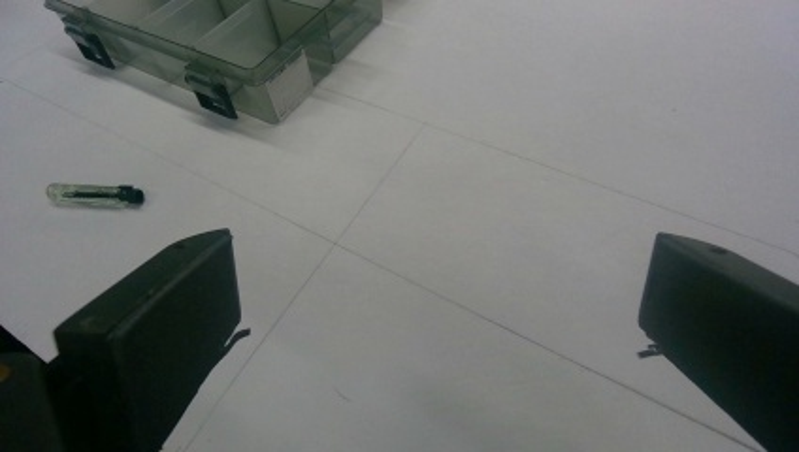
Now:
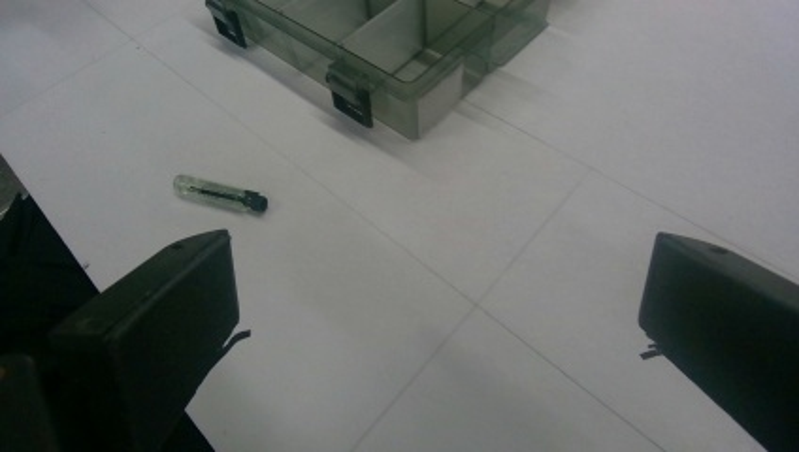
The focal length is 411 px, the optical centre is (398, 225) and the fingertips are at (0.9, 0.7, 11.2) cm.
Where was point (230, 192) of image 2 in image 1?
[104, 190]
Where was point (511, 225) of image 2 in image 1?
[362, 177]
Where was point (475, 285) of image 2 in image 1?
[334, 228]
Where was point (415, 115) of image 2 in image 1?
[267, 98]
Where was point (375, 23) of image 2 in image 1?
[225, 26]
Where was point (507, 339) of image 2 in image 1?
[362, 265]
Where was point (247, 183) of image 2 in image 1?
[123, 182]
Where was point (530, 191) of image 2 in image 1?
[376, 148]
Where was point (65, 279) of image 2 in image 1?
out of view
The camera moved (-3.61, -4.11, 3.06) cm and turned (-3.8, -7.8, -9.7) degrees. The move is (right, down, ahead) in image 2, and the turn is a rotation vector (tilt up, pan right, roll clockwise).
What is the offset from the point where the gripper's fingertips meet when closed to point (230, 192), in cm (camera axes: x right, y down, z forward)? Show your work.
In image 1: (104, 190)
Lens distortion: small
Without the rotation = (104, 190) rotated by (3.8, 7.8, 9.7) degrees = (190, 125)
Parallax in y = 125 - 192 = -67 px
Pixels from centre = 125 - 225 = -100 px
Depth = (focal length * move down - pixels from centre * move ahead) / parallax = (411 * (-4.11) - (-100) * 3.06) / (-67) = (-1689.21 - (-306)) / (-67) = -1383.21 / (-67) = 20.6 cm
Right of the camera = (x - centre x) * depth / focal length = (230 - 398) * 20.6 / 411 = -8.4 cm
Down from the camera = (y - centre y) * depth / focal length = (192 - 225) * 20.6 / 411 = -1.7 cm
From the fingertips = (right, down, depth) - fingertips = (-8.4, -1.7, 20.6) - (0.9, 0.7, 11.2) = (-9.3, -2.4, 9.4) cm
Between the fingers? no
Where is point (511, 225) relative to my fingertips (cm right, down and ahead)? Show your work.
In image 1: (362, 177)
Lens distortion: small
Without the rotation = (362, 177) rotated by (3.8, 7.8, 9.7) degrees = (429, 149)
Parallax in x = 429 - 511 = -82 px
Pixels from centre = 429 - 398 = 31 px
Depth = (focal length * move right - pixels from centre * move ahead) / parallax = (411 * (-3.61) - 31 * 3.06) / (-82) = (-1483.71 - 94.86) / (-82) = -1578.57 / (-82) = 19.3 cm
Right of the camera = (x - centre x) * depth / focal length = (511 - 398) * 19.3 / 411 = 5.3 cm
Down from the camera = (y - centre y) * depth / focal length = (225 - 225) * 19.3 / 411 = 0.0 cm
From the fingertips = (right, down, depth) - fingertips = (5.3, 0.0, 19.3) - (0.9, 0.7, 11.2) = (4.4, -0.7, 8.1) cm
Between the fingers? no
